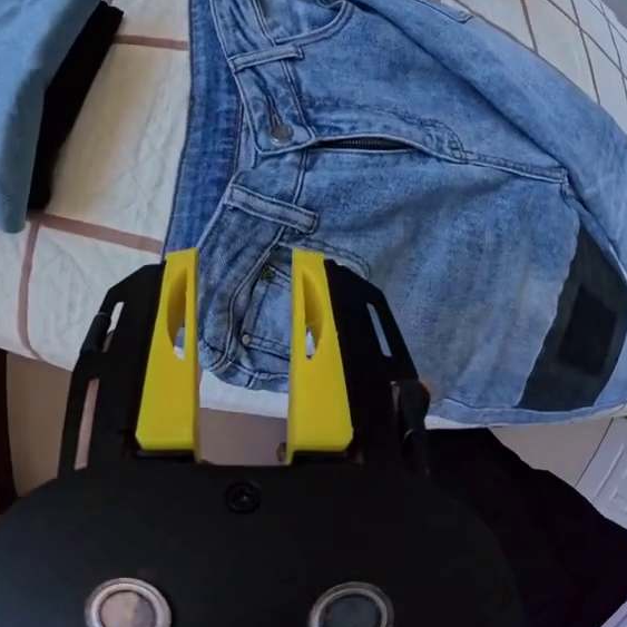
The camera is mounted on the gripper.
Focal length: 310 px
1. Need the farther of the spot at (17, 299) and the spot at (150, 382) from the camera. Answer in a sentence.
In this photo, of the spot at (17, 299) and the spot at (150, 382), the more distant one is the spot at (17, 299).
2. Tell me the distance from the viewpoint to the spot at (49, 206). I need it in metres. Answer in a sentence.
The picture puts the spot at (49, 206) at a depth of 0.138 metres.
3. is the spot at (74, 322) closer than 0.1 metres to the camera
nope
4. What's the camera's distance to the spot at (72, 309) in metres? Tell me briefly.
The spot at (72, 309) is at a depth of 0.152 metres.
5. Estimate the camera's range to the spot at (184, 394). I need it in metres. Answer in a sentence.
The camera is separated from the spot at (184, 394) by 0.070 metres.
